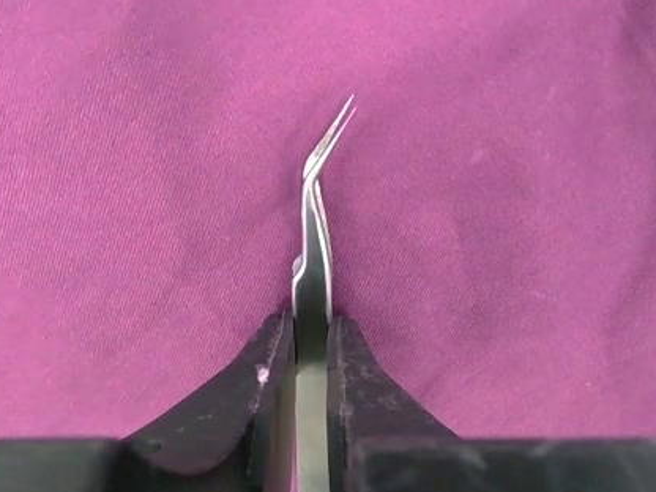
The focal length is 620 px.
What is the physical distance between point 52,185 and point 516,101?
101 mm

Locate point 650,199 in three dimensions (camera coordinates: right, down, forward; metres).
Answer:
(0.071, -0.010, 0.135)

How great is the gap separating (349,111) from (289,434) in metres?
0.07

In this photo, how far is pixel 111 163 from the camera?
0.437ft

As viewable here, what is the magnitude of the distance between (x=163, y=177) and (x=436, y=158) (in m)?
0.06

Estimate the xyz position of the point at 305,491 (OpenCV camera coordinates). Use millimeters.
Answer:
(-6, 66, 166)

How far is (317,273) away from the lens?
14.1 cm

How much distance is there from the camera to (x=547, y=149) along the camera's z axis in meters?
0.13

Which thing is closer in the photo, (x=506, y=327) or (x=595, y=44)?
(x=595, y=44)

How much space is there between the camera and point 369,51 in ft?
0.41

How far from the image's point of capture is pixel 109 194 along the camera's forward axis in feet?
0.45

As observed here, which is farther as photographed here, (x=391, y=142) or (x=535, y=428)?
(x=535, y=428)

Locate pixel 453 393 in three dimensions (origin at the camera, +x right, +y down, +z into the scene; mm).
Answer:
(32, 37, 155)

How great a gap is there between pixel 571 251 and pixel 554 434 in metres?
0.05

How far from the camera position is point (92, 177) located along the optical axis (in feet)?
0.44

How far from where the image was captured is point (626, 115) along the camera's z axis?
5.03 inches

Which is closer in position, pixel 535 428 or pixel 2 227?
pixel 2 227

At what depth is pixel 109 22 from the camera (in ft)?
0.40

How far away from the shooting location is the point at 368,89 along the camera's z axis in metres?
0.13

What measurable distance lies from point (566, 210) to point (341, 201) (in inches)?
1.97
